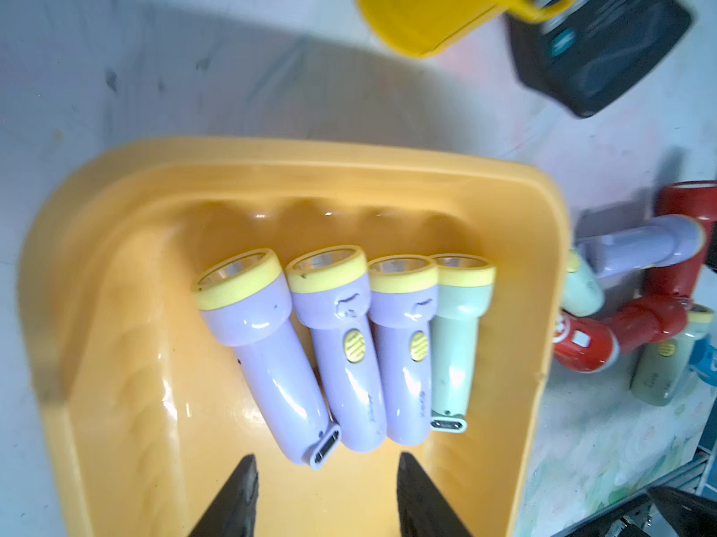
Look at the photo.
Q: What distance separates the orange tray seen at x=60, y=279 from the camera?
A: The depth is 8.4 centimetres.
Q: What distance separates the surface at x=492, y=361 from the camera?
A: The depth is 22.5 centimetres.
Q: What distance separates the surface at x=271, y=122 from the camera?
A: The depth is 16.3 centimetres.
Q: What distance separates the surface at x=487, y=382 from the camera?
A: The depth is 23.0 centimetres.
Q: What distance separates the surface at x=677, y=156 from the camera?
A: The depth is 35.5 centimetres.
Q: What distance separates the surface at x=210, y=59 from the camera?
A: The depth is 14.5 centimetres.
